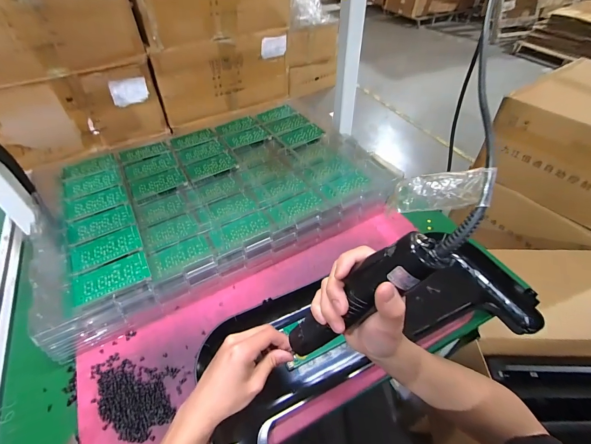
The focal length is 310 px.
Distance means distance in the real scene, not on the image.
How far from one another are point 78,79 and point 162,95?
0.25m

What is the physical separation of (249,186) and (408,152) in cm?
197.9

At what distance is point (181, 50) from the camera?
3.408ft

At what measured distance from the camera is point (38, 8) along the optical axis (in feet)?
2.63

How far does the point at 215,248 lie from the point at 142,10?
84.6 cm

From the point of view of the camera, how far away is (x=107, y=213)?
23.04 inches

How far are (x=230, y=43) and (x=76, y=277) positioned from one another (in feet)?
3.17

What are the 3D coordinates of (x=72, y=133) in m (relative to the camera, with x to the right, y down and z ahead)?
(-0.764, -0.304, 1.068)

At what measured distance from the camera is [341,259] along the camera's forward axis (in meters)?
0.28

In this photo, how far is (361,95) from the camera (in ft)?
8.93

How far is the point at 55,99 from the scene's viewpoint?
0.99 metres

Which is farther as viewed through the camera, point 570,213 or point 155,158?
point 570,213

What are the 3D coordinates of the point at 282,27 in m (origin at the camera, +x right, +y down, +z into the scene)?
(-0.048, -0.724, 1.163)

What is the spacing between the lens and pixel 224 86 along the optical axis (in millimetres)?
1201

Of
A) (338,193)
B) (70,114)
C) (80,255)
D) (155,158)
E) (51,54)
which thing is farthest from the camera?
(70,114)

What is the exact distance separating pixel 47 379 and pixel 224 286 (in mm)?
276

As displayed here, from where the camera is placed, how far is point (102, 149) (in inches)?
43.98

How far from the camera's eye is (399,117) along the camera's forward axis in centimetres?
243.3

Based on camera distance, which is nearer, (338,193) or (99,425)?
(99,425)

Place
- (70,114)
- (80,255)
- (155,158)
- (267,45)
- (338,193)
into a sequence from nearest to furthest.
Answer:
(80,255), (338,193), (155,158), (70,114), (267,45)

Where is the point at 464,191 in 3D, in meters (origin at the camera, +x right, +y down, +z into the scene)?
(0.128, -0.023, 0.236)

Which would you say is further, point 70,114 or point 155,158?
point 70,114

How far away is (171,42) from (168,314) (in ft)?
2.97
